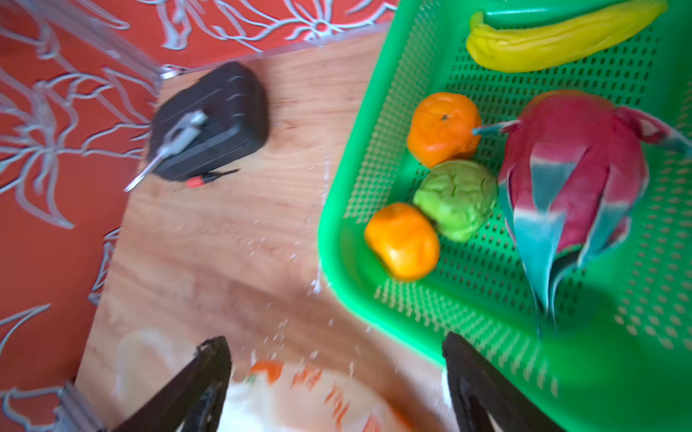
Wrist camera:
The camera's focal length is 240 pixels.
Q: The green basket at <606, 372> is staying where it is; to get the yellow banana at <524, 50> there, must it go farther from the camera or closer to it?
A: closer
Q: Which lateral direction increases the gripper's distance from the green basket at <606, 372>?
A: left
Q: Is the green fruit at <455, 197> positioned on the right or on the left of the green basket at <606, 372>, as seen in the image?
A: left
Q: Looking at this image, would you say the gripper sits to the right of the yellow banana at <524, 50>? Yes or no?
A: No.
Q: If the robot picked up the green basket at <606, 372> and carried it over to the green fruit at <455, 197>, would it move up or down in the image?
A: up
